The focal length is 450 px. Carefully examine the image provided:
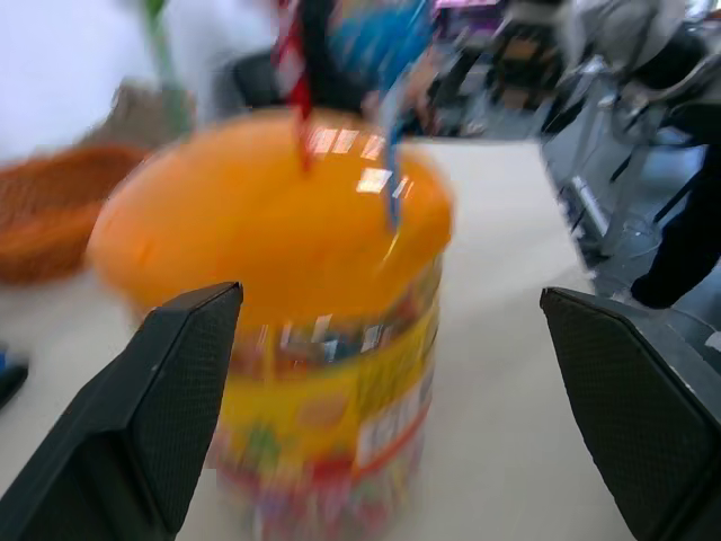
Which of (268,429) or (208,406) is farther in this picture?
(268,429)

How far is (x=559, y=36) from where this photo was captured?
0.337 metres

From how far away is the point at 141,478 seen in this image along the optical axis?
0.193 feet

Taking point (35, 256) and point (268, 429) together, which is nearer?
point (268, 429)

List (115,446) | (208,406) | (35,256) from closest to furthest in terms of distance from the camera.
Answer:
(115,446)
(208,406)
(35,256)

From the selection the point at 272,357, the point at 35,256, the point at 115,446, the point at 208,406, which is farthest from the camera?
the point at 35,256

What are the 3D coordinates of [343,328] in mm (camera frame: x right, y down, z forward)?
(-6, 18, 141)

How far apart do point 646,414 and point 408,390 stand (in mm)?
119

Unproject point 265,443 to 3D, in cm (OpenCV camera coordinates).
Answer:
(-3.6, 6.5, 16.7)

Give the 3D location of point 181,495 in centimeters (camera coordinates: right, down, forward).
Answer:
(-2.8, 3.5, 6.9)

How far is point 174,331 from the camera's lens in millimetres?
69

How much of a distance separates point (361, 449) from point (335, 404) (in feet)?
0.109

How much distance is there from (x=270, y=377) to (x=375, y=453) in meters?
0.067

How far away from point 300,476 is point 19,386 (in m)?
0.314

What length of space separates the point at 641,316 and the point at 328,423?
0.386 ft

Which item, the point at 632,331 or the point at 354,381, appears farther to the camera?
the point at 354,381

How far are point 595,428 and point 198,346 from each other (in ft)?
0.236

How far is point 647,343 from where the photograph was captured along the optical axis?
68 mm

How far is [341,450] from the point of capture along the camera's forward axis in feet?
0.570

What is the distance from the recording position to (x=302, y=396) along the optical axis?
0.152 m

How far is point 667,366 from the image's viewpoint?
0.208 ft

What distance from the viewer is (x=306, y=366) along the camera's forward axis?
0.146 meters

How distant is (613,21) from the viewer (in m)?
0.360
